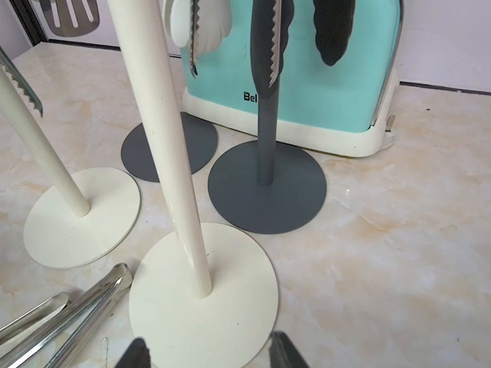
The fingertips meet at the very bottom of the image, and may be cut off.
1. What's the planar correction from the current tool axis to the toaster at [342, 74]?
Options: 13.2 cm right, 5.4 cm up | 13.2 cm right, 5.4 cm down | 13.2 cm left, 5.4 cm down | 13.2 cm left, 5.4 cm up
13.2 cm right, 5.4 cm up
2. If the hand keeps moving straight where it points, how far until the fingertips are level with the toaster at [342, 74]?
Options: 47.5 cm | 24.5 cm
24.5 cm
